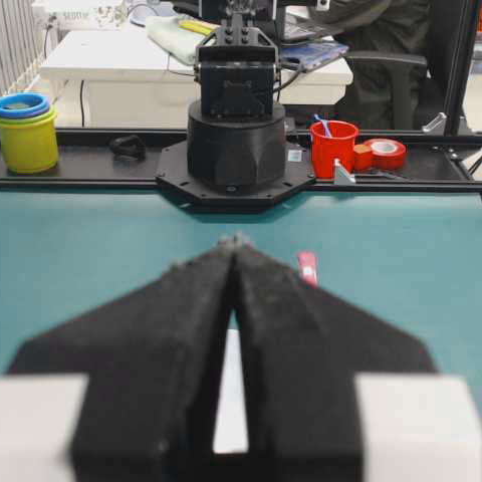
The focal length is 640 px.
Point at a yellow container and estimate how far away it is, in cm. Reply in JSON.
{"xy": [24, 134], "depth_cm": 81.2}
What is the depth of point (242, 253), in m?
0.11
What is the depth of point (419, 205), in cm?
77.9
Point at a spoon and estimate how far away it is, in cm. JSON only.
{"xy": [308, 267], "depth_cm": 64.9}
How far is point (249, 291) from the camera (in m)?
0.09
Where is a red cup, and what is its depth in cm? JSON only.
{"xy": [334, 149], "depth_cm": 82.7}
